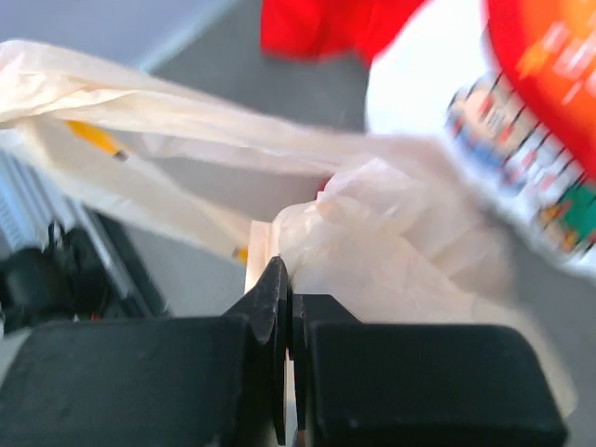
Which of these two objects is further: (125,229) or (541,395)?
(125,229)

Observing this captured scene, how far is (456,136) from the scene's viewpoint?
0.41 meters

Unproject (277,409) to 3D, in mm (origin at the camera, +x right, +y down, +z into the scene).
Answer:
(-4, 36, 69)

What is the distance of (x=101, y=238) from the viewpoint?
520 mm

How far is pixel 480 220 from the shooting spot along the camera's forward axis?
41.5cm

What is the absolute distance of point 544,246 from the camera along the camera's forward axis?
0.41 meters

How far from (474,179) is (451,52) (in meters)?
0.15

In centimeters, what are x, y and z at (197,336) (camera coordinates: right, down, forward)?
(-0.9, 1.1, 3.4)

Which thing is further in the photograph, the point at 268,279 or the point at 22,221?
the point at 22,221

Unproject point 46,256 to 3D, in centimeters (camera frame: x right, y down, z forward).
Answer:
(-29.7, 3.9, 42.3)

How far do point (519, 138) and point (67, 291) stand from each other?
0.54 meters

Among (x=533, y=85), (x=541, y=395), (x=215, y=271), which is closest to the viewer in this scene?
(x=541, y=395)

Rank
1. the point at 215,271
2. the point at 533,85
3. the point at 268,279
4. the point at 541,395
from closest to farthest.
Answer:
the point at 541,395 < the point at 268,279 < the point at 533,85 < the point at 215,271

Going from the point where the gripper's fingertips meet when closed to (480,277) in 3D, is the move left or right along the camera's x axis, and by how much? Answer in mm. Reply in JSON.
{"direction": "right", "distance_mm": 205}

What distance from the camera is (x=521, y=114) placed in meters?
0.39

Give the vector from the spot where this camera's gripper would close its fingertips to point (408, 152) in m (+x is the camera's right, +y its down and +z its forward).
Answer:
(0.128, -0.099, 0.268)

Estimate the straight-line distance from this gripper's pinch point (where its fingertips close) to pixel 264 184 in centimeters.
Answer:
35.4

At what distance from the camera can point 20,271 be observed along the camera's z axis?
0.39 m

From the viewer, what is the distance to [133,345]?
0.03 meters

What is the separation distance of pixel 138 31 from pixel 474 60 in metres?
0.48

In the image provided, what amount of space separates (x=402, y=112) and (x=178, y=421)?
0.45 metres

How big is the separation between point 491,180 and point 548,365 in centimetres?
21.4

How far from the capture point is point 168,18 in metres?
0.56

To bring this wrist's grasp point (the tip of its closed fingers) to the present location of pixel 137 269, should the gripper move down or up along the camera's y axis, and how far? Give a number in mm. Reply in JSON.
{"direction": "down", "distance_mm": 47}

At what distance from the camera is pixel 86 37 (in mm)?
519

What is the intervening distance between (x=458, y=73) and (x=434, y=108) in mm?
47

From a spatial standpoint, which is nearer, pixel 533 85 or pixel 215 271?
pixel 533 85
